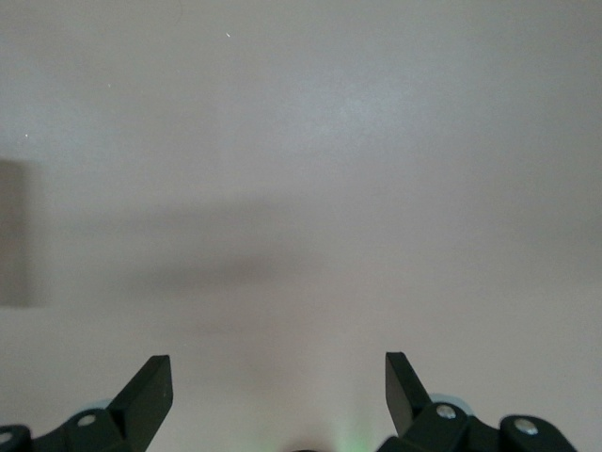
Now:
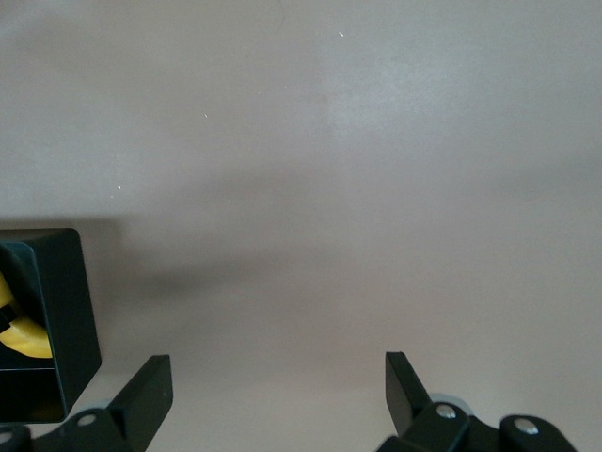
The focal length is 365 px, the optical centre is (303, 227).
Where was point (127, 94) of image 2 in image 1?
[42, 56]
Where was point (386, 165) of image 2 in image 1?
[257, 149]
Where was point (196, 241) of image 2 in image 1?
[90, 193]
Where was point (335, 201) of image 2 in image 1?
[212, 173]
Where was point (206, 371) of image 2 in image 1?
[87, 312]
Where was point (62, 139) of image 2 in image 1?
out of view
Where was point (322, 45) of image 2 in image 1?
[211, 42]
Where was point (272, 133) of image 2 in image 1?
[164, 108]
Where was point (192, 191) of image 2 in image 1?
[91, 148]
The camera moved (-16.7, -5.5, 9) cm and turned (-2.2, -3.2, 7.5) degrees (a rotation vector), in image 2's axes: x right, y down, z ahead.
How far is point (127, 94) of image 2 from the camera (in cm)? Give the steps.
Same point in image 1: (42, 56)
Lens distortion: small
Corrected for the turn = (42, 56) rotated by (2.2, 3.2, -7.5) degrees = (47, 79)
Parallax in x = 47 - 127 = -80 px
Pixels from centre = 47 - 303 = -256 px
Depth = (focal length * move right - pixels from centre * move ahead) / parallax = (365 * (-16.7) - (-256) * 9) / (-80) = (-6095.5 - (-2304)) / (-80) = -3791.5 / (-80) = 47.4 cm
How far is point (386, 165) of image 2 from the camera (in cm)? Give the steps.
Same point in image 1: (257, 149)
Lens distortion: small
Corrected for the turn = (257, 149) rotated by (2.2, 3.2, -7.5) degrees = (267, 140)
Parallax in x = 267 - 386 = -119 px
Pixels from centre = 267 - 303 = -36 px
Depth = (focal length * move right - pixels from centre * move ahead) / parallax = (365 * (-16.7) - (-36) * 9) / (-119) = (-6095.5 - (-324)) / (-119) = -5771.5 / (-119) = 48.5 cm
